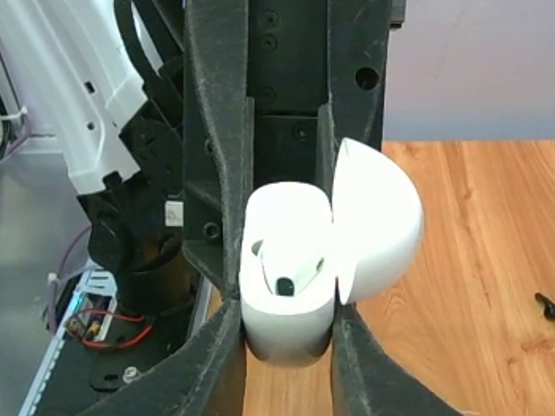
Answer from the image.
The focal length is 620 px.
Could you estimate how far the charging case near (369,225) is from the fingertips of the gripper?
My estimate: 3.9 cm.
